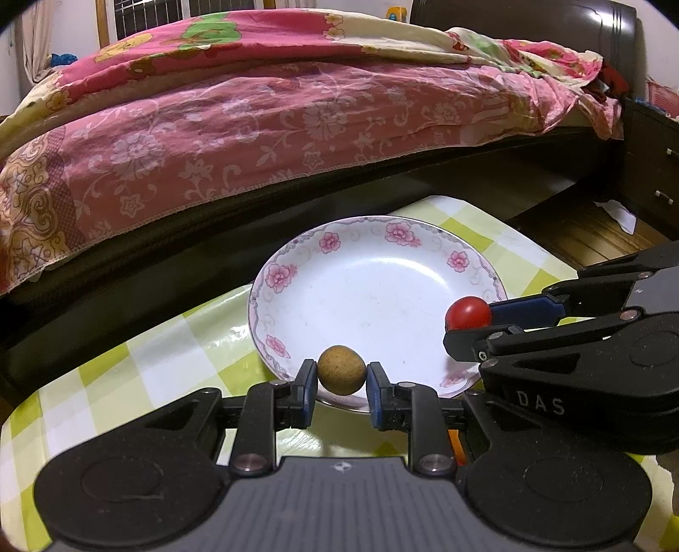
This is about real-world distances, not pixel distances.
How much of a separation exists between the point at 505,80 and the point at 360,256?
37.5 cm

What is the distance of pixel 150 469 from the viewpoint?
0.05 metres

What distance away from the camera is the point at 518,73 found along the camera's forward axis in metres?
0.45

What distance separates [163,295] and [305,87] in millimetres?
220

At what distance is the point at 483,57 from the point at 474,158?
24.7 cm

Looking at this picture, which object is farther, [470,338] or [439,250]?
[439,250]

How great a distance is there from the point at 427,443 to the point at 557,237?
939 mm

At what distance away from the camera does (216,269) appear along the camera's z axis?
25.3 centimetres

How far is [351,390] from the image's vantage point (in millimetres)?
140

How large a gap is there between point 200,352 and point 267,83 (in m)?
0.23

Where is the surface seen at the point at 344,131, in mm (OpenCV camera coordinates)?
(3, -149, 264)

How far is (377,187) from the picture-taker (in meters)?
0.30

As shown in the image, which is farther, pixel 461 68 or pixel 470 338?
pixel 461 68

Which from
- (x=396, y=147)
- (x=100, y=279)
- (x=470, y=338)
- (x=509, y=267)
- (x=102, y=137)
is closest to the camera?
(x=470, y=338)

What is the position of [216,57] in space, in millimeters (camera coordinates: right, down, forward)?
(-108, -203, 199)

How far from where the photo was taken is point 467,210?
0.33m

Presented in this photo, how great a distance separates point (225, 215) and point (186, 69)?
0.465ft

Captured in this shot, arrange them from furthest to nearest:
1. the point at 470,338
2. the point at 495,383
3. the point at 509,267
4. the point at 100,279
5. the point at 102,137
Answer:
the point at 509,267 > the point at 100,279 > the point at 102,137 > the point at 470,338 > the point at 495,383

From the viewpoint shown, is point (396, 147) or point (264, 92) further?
point (396, 147)

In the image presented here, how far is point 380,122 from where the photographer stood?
278 mm

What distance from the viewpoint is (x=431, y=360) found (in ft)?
0.65

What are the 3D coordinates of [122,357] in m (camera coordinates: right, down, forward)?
(-0.175, 0.051, 0.205)

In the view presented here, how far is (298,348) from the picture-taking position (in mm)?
208
